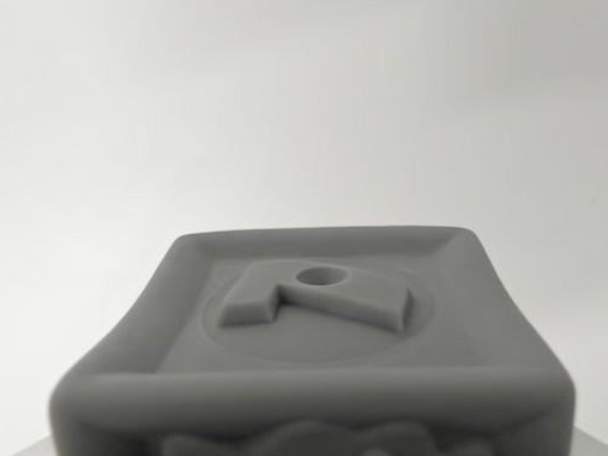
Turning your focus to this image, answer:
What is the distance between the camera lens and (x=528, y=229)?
0.785 feet

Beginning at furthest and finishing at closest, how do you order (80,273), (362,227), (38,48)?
(80,273) > (38,48) > (362,227)

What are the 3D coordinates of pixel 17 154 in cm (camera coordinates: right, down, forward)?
(-11.1, -2.9, 24.5)

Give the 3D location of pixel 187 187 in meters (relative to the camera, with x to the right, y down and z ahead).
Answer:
(-0.046, -0.016, 0.244)

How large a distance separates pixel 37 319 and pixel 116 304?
0.113ft

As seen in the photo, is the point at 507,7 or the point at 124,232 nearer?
the point at 507,7

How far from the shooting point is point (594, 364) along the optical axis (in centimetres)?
25.3

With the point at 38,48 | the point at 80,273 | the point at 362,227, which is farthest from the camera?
the point at 80,273

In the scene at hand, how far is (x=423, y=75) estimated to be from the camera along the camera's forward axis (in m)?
0.226

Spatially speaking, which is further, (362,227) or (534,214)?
(534,214)

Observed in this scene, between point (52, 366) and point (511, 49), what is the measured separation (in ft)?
0.748

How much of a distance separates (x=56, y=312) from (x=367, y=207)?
0.137 meters

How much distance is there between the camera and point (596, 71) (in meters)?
0.221

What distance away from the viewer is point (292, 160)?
238 millimetres

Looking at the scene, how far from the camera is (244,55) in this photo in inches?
8.99

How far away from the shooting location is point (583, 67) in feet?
0.725

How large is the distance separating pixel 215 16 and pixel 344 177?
7.6cm

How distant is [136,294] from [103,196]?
4.3 cm

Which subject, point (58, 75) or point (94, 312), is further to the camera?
point (94, 312)

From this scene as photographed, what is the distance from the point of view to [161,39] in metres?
0.229

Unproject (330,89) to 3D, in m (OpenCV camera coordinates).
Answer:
(0.010, -0.053, 0.230)

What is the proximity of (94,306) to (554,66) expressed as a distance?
20.7cm

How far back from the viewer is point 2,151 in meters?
0.245
